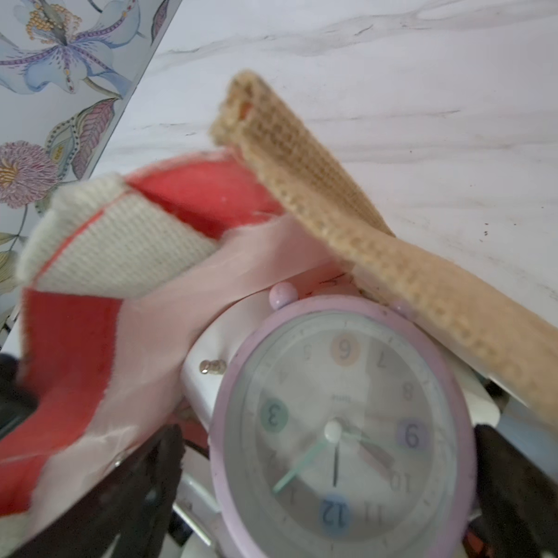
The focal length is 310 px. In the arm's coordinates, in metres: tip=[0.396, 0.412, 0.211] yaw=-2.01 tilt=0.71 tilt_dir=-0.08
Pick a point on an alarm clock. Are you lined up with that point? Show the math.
Alarm clock: at (339, 468)
Spot straight below the gripper: (326, 445)
Gap right in the image ≈ 0.005 m
Gap up in the image ≈ -0.004 m
Image right, in the arm's axes = (cos(yaw), sin(yaw)) = (cos(-2.01), sin(-2.01)) = (-0.425, -0.905)
Image up, in the arm's axes = (-sin(yaw), cos(yaw)) = (0.905, -0.425)
Move = gap right × image right + gap up × image up = 0.005 × (-0.425, -0.905) + (-0.004) × (0.905, -0.425) = (-0.006, -0.003) m
Target = tip + move = (0.396, 0.412) + (-0.006, -0.003) = (0.390, 0.409) m
Length of the move = √((-0.006)² + (-0.003)²) = 0.007 m
Lined up (within 0.02 m)? 0.007 < 0.02, so yes
